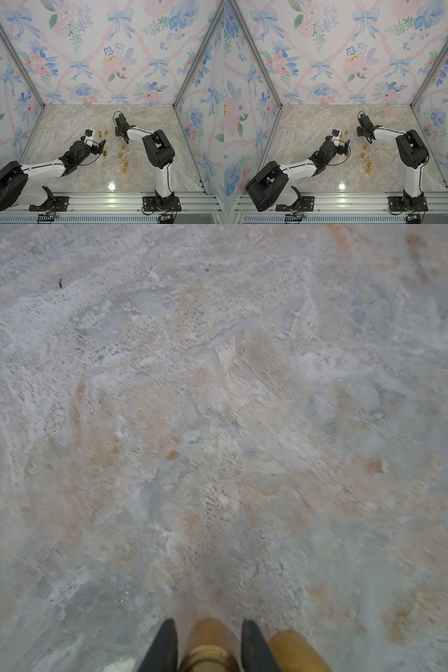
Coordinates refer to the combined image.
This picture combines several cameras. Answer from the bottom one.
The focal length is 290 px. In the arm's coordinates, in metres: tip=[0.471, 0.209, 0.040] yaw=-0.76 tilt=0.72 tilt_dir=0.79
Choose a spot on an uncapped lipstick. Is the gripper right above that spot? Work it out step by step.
Uncapped lipstick: pixel (207, 671)
Going straight down, the gripper lands at: (214, 634)
Offset right in the image: about -0.003 m
Offset up in the image: about -0.003 m
Image right, in the arm's axes = (cos(yaw), sin(yaw)) = (cos(-0.76), sin(-0.76)) = (0.725, -0.689)
Image up, in the arm's axes = (-sin(yaw), cos(yaw)) = (0.689, 0.725)
Move = offset right * image right + offset up * image up = -0.003 * (0.725, -0.689) + (-0.003) * (0.689, 0.725) = (-0.004, 0.000) m
Target = tip + move = (0.471, 0.209) + (-0.004, 0.000) = (0.467, 0.209) m
Distance to move = sqrt((-0.004)^2 + 0.000^2) = 0.004 m
Lined up (within 0.02 m)? 0.004 < 0.02, so yes
